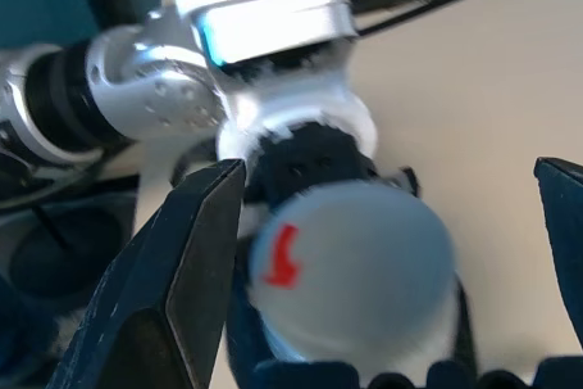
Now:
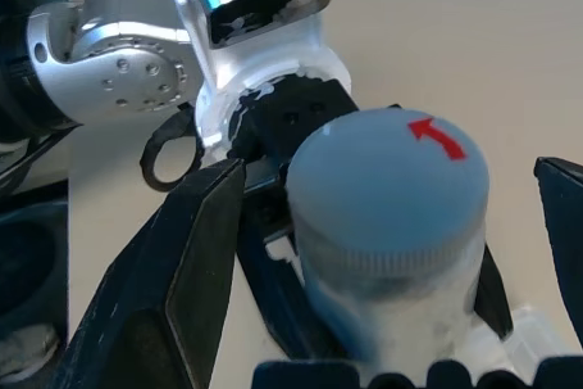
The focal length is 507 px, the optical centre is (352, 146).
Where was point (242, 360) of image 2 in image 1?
hidden
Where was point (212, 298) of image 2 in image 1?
on the gripper
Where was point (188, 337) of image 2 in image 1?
on the gripper
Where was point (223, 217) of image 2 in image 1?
on the gripper
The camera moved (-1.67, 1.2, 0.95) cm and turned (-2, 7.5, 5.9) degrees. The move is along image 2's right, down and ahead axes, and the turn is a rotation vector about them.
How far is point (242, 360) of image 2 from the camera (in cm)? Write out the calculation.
Same point in image 1: hidden, so can't triangulate
Estimated depth ≈ 28.9 cm
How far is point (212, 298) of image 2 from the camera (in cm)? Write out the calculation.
Same point in image 1: it moves with the camera, so can't triangulate
Estimated depth ≈ 9.8 cm
